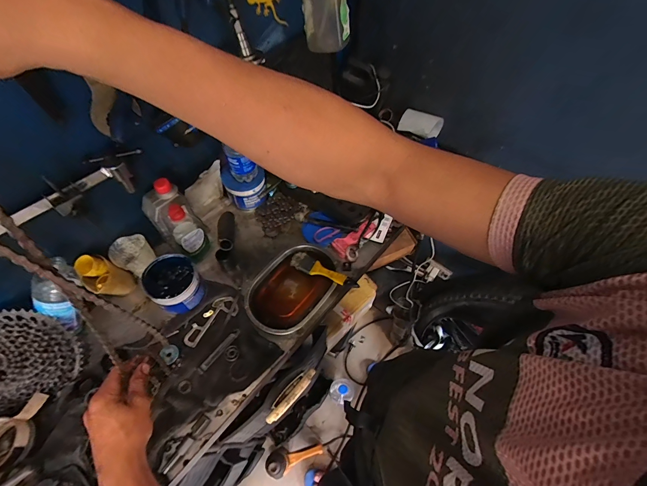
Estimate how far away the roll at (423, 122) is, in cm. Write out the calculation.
Endpoints: (400, 118), (441, 130)
Real size ≈ 11.9 cm
Size in pixels = √((441 - 400)² + (130 - 118)²) = 43 px
Focal length ≈ 310 px
Distance = focal length × real size / size in pixels = 310 × 11.9 / 43 = 85.8 cm
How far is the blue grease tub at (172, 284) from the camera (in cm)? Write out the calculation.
Endpoints: (155, 258), (193, 308)
Real size ≈ 13.3 cm
Size in pixels = √((193 - 155)² + (308 - 258)²) = 63 px
Distance = focal length × real size / size in pixels = 310 × 13.3 / 63 = 65.4 cm
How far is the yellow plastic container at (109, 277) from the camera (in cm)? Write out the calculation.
Endpoints: (75, 261), (130, 293)
Real size ≈ 13.3 cm
Size in pixels = √((130 - 75)² + (293 - 261)²) = 64 px
Distance = focal length × real size / size in pixels = 310 × 13.3 / 64 = 64.4 cm
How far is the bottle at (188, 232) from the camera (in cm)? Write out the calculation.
Endpoints: (168, 207), (208, 251)
Real size ≈ 13.3 cm
Size in pixels = √((208 - 168)² + (251 - 207)²) = 59 px
Distance = focal length × real size / size in pixels = 310 × 13.3 / 59 = 69.9 cm
